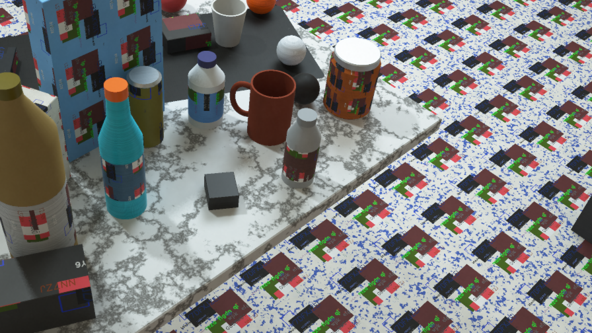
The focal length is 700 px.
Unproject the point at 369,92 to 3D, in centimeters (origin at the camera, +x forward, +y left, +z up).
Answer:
(121.1, -12.7, 12.8)

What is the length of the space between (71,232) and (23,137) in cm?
19.1

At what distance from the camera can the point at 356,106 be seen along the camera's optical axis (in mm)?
1220

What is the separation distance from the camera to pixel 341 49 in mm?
1188

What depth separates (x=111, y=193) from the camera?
99.7cm

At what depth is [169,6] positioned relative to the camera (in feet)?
4.555

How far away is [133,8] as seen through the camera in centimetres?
102.1

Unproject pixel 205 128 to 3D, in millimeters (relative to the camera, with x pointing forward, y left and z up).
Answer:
(1188, 154, 65)

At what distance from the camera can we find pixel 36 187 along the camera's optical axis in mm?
818

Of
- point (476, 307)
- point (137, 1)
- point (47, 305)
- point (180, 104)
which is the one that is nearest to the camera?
point (47, 305)

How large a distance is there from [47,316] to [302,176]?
0.428 m

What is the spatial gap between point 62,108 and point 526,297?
1.406 m

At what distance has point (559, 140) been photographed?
242.2cm

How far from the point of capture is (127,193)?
39.15 inches

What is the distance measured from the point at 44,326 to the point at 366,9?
2.254 metres

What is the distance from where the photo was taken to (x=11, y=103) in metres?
0.757

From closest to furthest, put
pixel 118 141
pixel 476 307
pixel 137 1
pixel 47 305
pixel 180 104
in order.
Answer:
pixel 47 305 → pixel 118 141 → pixel 137 1 → pixel 180 104 → pixel 476 307

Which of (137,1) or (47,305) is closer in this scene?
(47,305)

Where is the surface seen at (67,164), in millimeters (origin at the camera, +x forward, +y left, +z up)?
(1058, 347, 4)

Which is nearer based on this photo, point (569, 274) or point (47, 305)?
point (47, 305)

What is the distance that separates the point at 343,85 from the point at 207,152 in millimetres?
259

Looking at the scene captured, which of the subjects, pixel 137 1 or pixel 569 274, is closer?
pixel 137 1

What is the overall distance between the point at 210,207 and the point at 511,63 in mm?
1984
